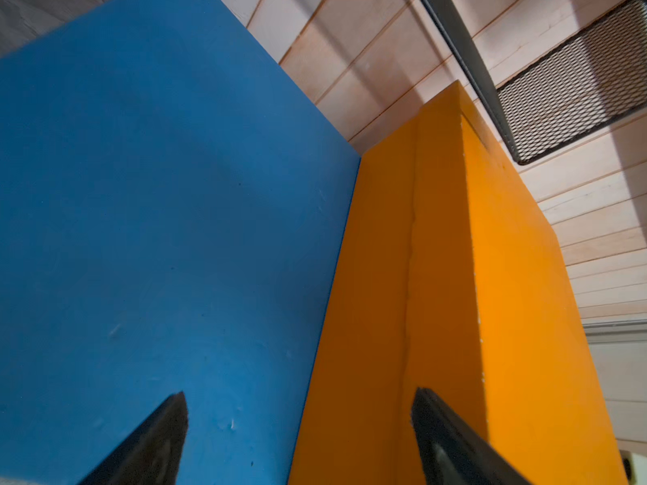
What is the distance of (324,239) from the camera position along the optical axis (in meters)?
0.255

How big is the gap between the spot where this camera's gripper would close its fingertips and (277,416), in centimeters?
9.9

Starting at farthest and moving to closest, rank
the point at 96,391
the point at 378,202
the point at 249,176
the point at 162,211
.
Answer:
the point at 378,202 > the point at 249,176 > the point at 162,211 > the point at 96,391

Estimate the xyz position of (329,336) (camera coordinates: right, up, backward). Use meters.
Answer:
(0.004, -0.069, -0.212)

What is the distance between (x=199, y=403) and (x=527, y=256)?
0.862 ft

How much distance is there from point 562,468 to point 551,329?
95mm

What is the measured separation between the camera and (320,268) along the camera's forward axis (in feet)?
0.789

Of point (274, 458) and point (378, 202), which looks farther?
point (378, 202)

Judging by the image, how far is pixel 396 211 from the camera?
0.239 meters

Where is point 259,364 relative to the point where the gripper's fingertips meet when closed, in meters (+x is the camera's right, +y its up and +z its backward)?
(-0.035, -0.024, -0.081)

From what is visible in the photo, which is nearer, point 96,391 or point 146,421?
point 146,421

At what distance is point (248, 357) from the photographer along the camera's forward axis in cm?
17.1

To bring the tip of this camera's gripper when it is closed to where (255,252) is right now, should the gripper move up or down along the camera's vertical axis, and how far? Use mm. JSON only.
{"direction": "up", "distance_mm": 45}

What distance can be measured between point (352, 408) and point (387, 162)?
8.64 inches

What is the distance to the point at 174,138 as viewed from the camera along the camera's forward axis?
0.587ft

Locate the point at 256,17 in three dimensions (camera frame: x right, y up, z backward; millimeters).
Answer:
(-79, 243, -311)

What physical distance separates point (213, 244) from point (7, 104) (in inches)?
4.64

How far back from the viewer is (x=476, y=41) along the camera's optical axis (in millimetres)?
312

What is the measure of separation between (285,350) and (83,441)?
11.4cm

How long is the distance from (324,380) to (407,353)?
66mm

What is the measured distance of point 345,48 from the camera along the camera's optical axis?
327 mm

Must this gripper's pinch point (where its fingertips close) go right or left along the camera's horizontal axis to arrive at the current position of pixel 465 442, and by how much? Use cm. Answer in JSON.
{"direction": "right", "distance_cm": 4.3}

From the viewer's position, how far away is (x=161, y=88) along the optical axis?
0.599 feet

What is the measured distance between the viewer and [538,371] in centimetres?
17.6

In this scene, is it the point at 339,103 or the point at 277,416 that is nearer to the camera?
the point at 277,416

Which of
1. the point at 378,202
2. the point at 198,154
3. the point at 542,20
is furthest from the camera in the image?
the point at 542,20

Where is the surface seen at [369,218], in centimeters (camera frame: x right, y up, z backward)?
(4.2, 2.1, -26.1)
